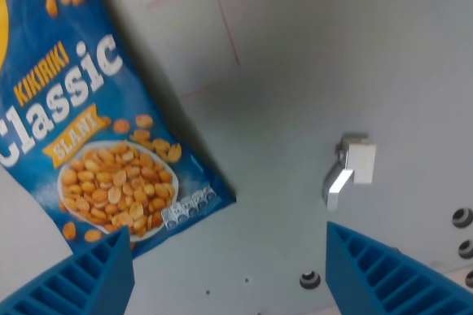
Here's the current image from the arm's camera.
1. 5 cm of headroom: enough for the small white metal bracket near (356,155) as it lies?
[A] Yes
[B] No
A
